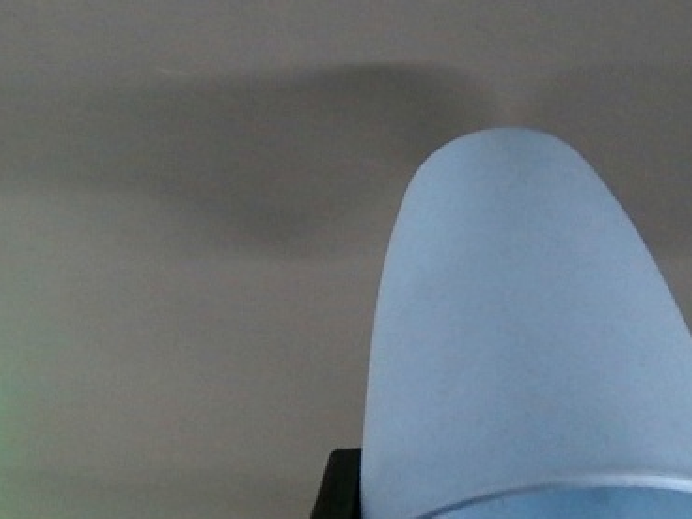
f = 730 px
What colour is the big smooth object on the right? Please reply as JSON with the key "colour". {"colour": "light blue"}
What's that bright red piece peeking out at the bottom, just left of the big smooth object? That piece is black, not red.
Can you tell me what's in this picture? A smooth, pale blue object with a rounded top and a curved rim near the bottom stands out against a plain grey-brown surface with soft shadows, with a small black piece beside it.
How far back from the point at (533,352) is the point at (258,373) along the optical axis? ~24.9 cm.
